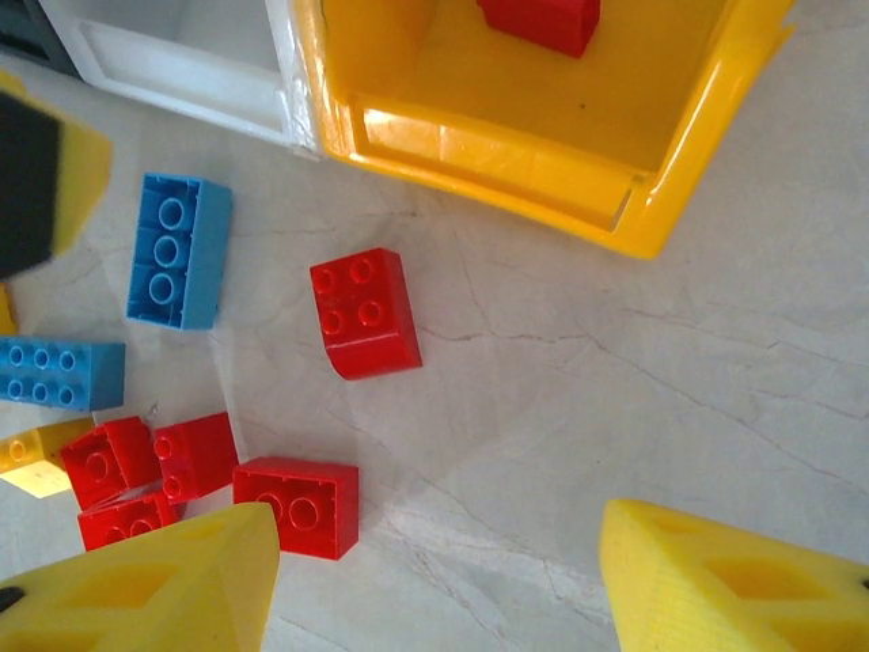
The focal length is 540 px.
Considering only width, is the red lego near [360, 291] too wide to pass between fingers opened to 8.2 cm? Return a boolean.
false

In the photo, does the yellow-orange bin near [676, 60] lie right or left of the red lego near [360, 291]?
right

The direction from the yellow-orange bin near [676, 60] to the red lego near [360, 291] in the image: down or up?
down

